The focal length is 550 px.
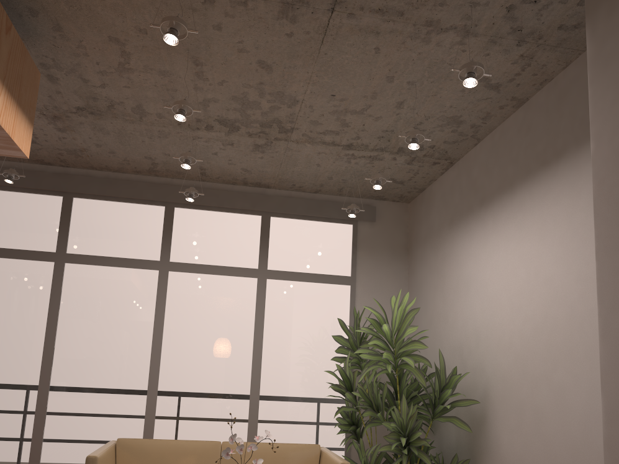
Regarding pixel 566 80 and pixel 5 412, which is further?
pixel 5 412

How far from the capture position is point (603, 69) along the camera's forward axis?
2.15 m

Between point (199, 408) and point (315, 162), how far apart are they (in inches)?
106

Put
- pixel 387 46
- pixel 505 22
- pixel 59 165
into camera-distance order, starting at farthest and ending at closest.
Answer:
pixel 59 165, pixel 387 46, pixel 505 22

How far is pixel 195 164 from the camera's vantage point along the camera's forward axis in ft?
18.1

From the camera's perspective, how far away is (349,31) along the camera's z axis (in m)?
3.38

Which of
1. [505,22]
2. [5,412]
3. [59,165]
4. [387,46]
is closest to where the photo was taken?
[505,22]

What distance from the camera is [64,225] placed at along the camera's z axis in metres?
5.58

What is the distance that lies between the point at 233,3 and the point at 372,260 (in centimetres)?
349

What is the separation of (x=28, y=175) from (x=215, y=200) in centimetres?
187

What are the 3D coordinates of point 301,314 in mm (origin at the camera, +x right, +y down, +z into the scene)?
(-86, 883, 5780)

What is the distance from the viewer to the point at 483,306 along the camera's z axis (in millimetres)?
4317

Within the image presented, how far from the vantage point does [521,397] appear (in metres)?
3.63

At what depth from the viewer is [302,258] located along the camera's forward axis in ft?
19.5

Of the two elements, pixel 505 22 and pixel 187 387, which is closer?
pixel 505 22

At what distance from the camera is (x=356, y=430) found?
4.87m

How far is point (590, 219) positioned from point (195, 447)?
10.5 ft

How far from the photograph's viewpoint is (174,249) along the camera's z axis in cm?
572

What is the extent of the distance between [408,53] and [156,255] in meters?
3.34

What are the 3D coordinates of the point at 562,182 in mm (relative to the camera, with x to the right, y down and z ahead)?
(1590, -306, 3509)

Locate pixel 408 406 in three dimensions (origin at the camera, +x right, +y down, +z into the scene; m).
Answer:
(0.85, 1.49, 4.58)

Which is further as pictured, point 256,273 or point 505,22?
point 256,273

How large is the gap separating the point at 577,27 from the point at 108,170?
444 centimetres
